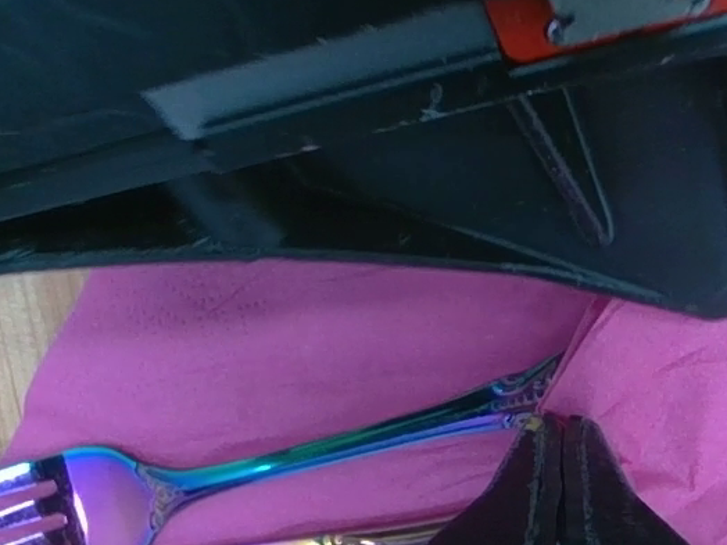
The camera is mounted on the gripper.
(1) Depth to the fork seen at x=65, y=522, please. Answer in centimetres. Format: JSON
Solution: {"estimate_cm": 19.8}
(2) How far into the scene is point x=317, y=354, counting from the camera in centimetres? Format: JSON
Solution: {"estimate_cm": 18.5}
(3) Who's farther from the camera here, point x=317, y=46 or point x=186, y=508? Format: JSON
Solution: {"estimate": "point x=186, y=508"}
